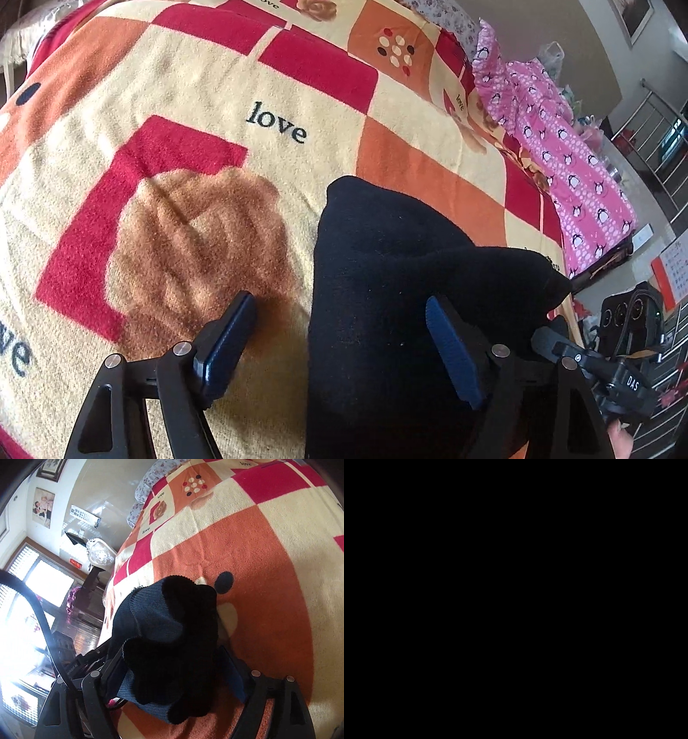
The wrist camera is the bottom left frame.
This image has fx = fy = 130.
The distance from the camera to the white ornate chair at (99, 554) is 139 cm.
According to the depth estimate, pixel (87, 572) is 208 cm from the camera.
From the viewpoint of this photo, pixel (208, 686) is 9 cm away.
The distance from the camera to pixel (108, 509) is 102 cm.
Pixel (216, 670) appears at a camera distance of 10 cm.
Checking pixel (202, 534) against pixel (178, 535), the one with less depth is pixel (202, 534).
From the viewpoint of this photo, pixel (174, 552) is 25 cm away.
